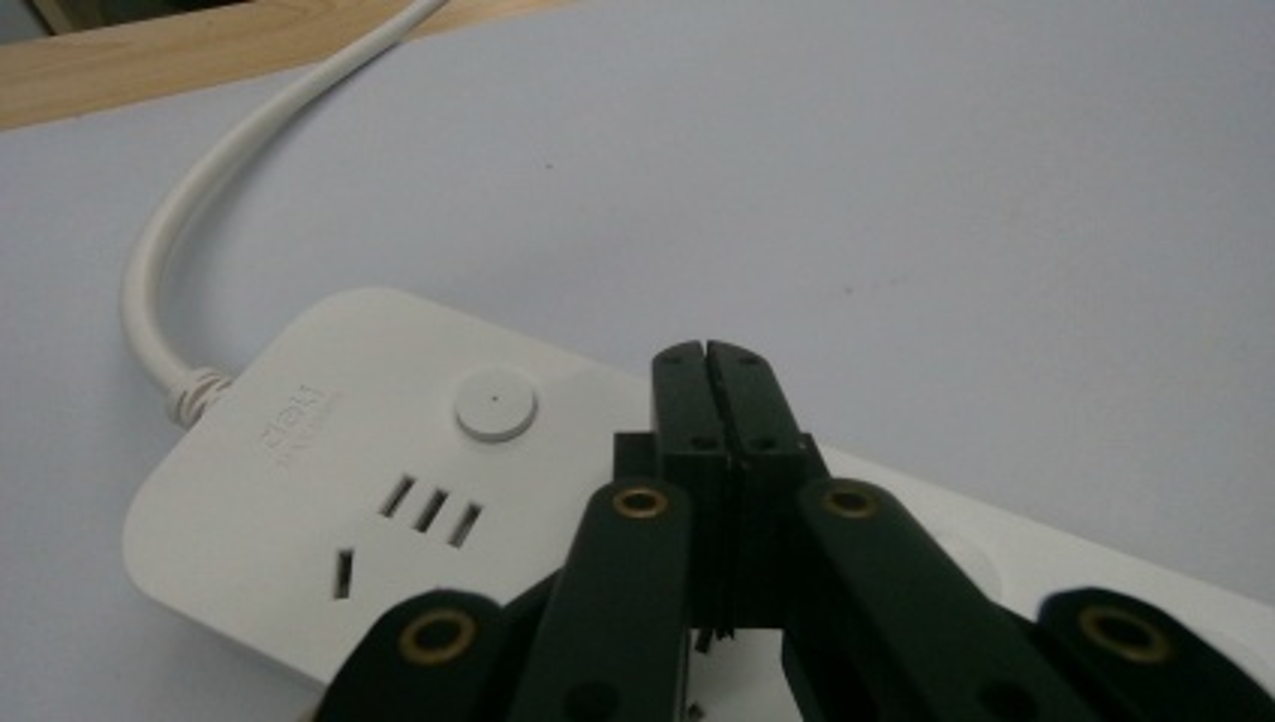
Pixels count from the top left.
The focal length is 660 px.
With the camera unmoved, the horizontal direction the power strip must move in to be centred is right.
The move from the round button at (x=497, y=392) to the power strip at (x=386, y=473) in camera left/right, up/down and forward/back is 0.7 inches left, 0.5 inches down and 0.3 inches back.
